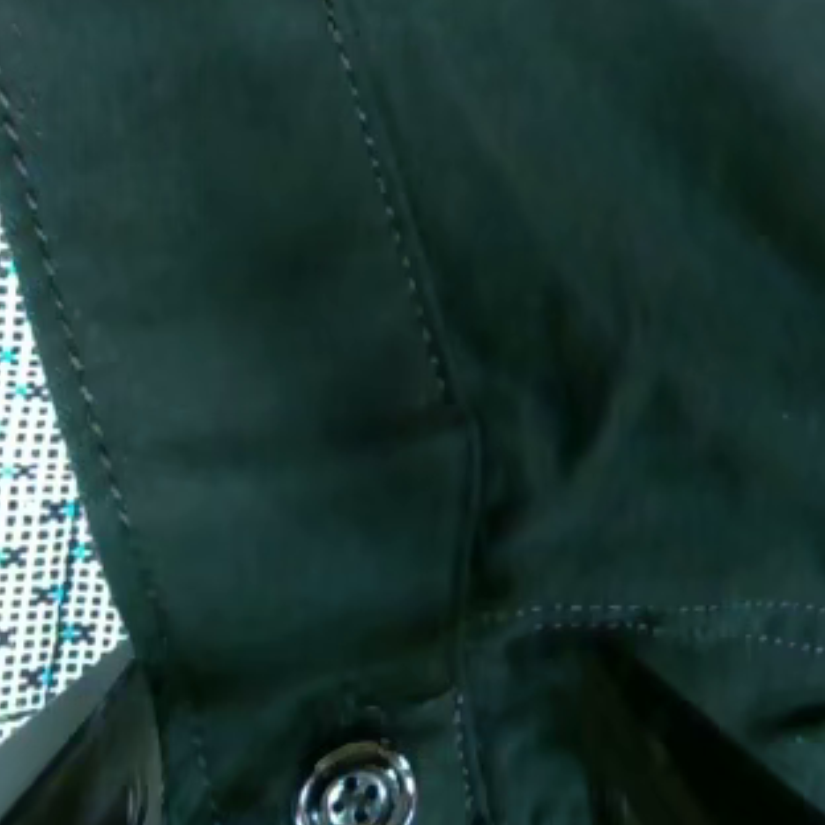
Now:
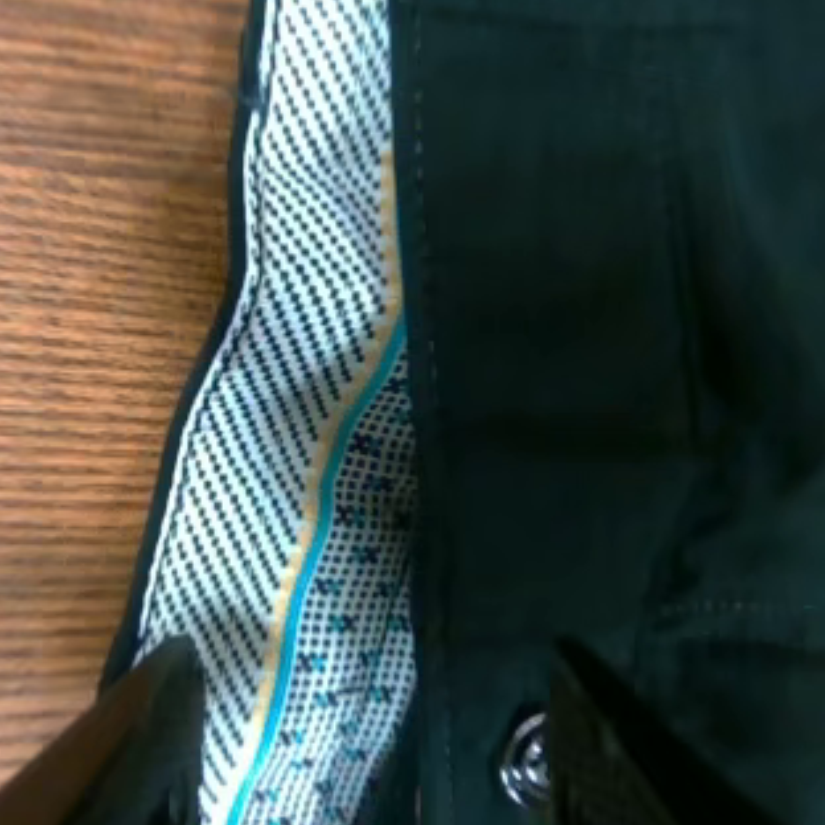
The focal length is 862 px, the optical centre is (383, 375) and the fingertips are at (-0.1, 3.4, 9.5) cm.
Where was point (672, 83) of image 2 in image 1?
out of view
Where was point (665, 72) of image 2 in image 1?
out of view
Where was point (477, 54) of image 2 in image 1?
out of view
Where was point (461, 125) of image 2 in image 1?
[61, 60]
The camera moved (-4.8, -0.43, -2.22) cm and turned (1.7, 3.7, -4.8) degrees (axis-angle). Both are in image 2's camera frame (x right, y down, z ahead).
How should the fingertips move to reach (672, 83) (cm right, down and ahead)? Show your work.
Match in image 1: out of view, so can't triangulate
Depth by eye ≈ 12.2 cm
Right of the camera = (x − centre x) × depth ÷ focal length = (672 − 383) × 12.2 ÷ 862 = 4.1 cm
Down from the camera = (y − centre y) × depth ÷ focal length = (83 − 375) × 12.2 ÷ 862 = -4.1 cm
Offset = (right, down, depth) − fingertips = (4.1, -4.1, 12.2) − (-0.1, 3.4, 9.5) = (4.2, -7.5, 2.7) cm
Would the fingertips close on that exact spot? no
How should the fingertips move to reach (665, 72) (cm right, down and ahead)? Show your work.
Match in image 1: out of view, so can't triangulate
Depth by eye ≈ 12.1 cm
Right of the camera = (x − centre x) × depth ÷ focal length = (665 − 383) × 12.1 ÷ 862 = 4.0 cm
Down from the camera = (y − centre y) × depth ÷ focal length = (72 − 375) × 12.1 ÷ 862 = -4.3 cm
Offset = (right, down, depth) − fingertips = (4.0, -4.3, 12.1) − (-0.1, 3.4, 9.5) = (4.1, -7.7, 2.6) cm
Would the fingertips close on that exact spot? no
